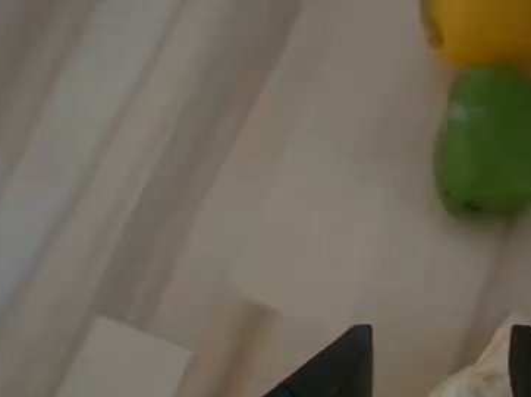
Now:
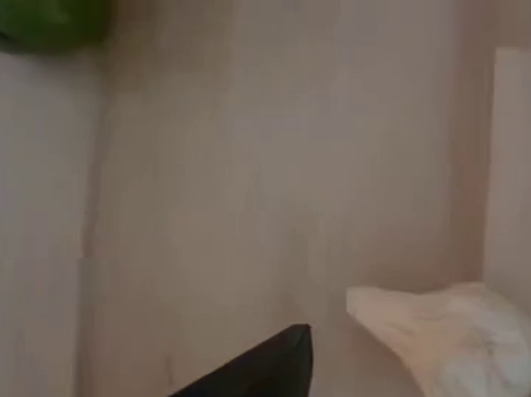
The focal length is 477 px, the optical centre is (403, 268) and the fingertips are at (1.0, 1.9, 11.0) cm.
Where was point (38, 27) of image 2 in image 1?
[509, 198]
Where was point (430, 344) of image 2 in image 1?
out of view
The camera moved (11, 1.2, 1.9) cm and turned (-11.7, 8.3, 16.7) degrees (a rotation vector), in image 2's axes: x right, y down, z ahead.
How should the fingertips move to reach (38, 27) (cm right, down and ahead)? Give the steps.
Match in image 1: (509, 198)
Lens distortion: small
Without the rotation = (509, 198) rotated by (11.7, -8.3, -16.7) degrees = (403, 78)
Disparity in x = 403 - 38 = 365 px
Pixels from centre = 403 - 403 = 0 px
Depth = (focal length × move right - pixels from centre × move ahead) / disparity = (477 × 11 - 0 × 1.9) / 365 = (5247 - 0) / 365 = 5247 / 365 = 14.4 cm
Right of the camera ≈ -11.2 cm
Down from the camera ≈ -7.4 cm
Offset = (right, down, depth) - fingertips = (-11.2, -7.4, 14.4) - (1.0, 1.9, 11.0) = (-12.2, -9.3, 3.4) cm
Between the fingers? no
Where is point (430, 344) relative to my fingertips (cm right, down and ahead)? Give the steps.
Match in image 1: out of view, so can't triangulate
Depth ≈ 15.9 cm
Right of the camera = (x - centre x) × depth / focal length = (430 - 403) × 15.9 / 477 = 0.9 cm
Down from the camera = (y - centre y) × depth / focal length = (344 - 268) × 15.9 / 477 = 2.5 cm
Offset = (right, down, depth) - fingertips = (0.9, 2.5, 15.9) - (1.0, 1.9, 11.0) = (-0.1, 0.6, 4.9) cm
Between the fingers? no
